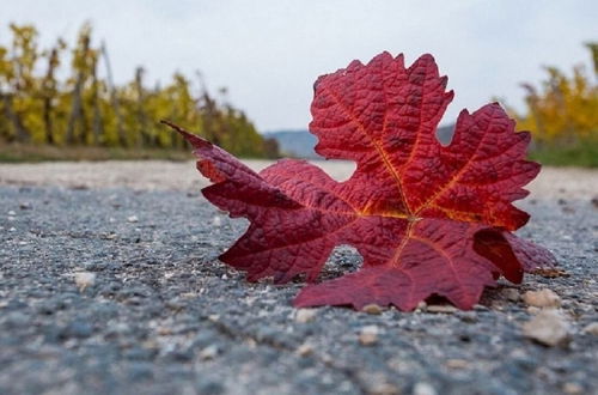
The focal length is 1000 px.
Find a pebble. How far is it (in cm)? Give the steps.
Pixel: (548, 328)
Edges: (524, 324), (568, 332)
Size in the image = sqrt((568 - 524)^2 + (332 - 324)^2) = 45 px
Actual size: about 1.4 cm
Depth = focal length * actual size / size in the image = 1000 * 1.4 / 45 = 31.1 cm
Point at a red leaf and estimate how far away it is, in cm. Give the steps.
Pixel: (384, 193)
Edges: (208, 196), (524, 193)
Size in the image = sqrt((524 - 208)^2 + (196 - 193)^2) = 316 px
Actual size: about 11.8 cm
Depth = focal length * actual size / size in the image = 1000 * 11.8 / 316 = 37.3 cm
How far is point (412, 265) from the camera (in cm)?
35.4
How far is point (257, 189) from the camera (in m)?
0.37
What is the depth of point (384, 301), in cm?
33.6
